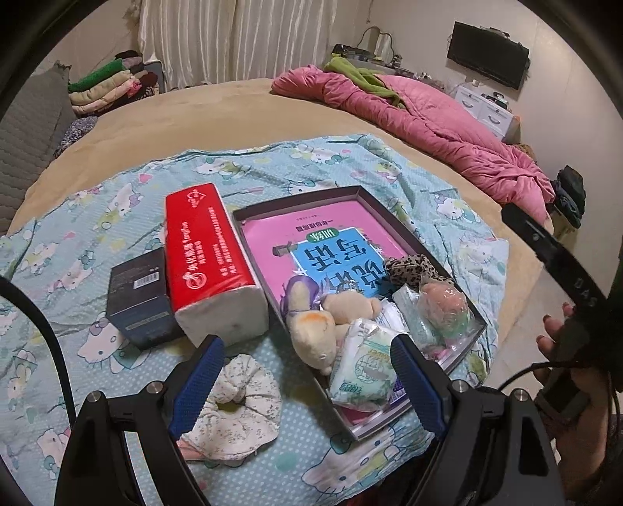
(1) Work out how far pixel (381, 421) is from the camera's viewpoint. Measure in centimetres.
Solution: That's 17.6 centimetres.
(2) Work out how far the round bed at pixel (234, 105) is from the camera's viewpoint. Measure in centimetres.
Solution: That's 75.2 centimetres.
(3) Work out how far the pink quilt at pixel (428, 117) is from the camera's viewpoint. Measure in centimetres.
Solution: That's 68.8 centimetres.
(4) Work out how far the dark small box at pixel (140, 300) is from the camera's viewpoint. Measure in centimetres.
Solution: That's 18.0 centimetres.
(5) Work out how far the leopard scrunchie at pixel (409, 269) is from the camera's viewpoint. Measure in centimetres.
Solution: That's 24.4 centimetres.
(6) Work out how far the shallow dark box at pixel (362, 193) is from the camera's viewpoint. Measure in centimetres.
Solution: That's 38.5 centimetres.
